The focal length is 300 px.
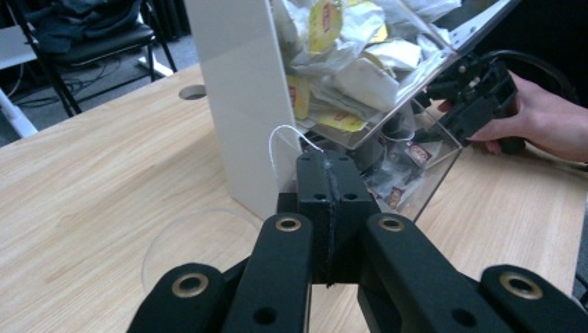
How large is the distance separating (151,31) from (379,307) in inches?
53.50

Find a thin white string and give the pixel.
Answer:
(284, 126)

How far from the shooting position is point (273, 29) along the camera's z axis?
15.9 centimetres

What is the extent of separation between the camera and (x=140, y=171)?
35.4 centimetres

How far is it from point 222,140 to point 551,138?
0.328 metres

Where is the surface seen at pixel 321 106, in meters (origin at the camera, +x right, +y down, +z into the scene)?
(0.017, -0.039, 0.192)

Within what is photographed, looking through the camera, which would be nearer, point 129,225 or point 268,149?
point 268,149

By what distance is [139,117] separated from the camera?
43.5 centimetres

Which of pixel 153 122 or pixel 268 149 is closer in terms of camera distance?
pixel 268 149

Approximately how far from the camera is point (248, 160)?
25.2 centimetres

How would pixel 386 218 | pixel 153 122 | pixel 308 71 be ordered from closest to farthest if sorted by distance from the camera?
1. pixel 386 218
2. pixel 308 71
3. pixel 153 122

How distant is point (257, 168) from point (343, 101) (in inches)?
3.85

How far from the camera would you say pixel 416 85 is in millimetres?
166

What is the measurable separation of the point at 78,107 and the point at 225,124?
1150 millimetres

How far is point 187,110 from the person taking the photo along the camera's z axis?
44.5cm

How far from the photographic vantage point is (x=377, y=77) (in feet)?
0.521

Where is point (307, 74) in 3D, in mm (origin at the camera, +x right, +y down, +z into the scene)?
(8, -54, 176)

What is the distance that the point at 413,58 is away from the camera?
17.4cm
